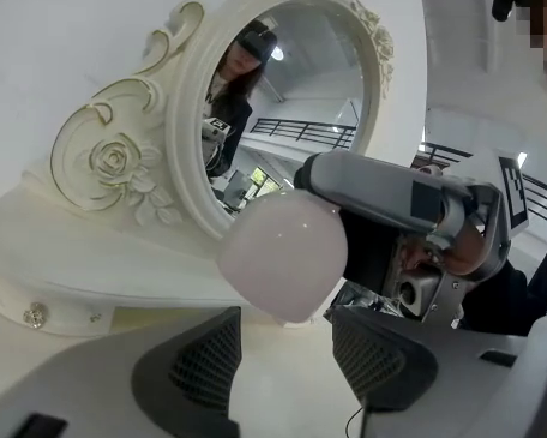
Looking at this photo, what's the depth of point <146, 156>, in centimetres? about 21.5 cm
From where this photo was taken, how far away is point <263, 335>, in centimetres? about 37.3 cm
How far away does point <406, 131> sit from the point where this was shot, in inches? about 27.3 in
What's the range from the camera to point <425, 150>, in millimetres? about 2621 mm
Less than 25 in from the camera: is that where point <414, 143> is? no
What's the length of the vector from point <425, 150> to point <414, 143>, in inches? about 108.5 in
